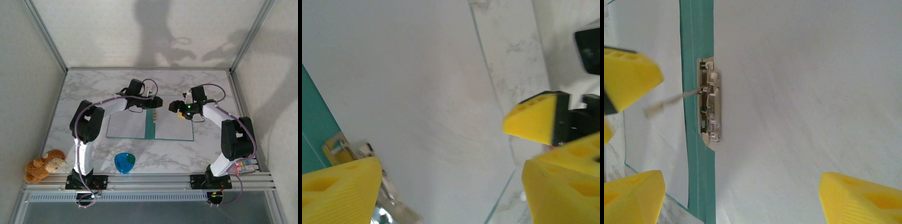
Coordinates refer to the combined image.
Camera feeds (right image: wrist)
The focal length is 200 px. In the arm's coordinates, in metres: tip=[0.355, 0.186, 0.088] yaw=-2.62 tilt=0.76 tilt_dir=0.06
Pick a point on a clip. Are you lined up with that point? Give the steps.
Clip: at (709, 101)
Spot straight below the gripper: (806, 143)
Offset right in the picture ≈ -0.102 m
Offset up in the picture ≈ 0.025 m
Picture right, in the arm's axes = (cos(yaw), sin(yaw)) = (cos(-2.62), sin(-2.62)) = (-0.867, -0.498)
Picture up, in the arm's axes = (-sin(yaw), cos(yaw)) = (0.498, -0.867)
Move = offset right * picture right + offset up * picture up = -0.102 * (-0.867, -0.498) + 0.025 * (0.498, -0.867) = (0.101, 0.029) m
Goal = tip + move = (0.355, 0.186) + (0.101, 0.029) = (0.456, 0.215) m
Distance to move = sqrt(0.101^2 + 0.029^2) = 0.105 m
Lined up (within 0.02 m)? 0.105 >= 0.02, so no
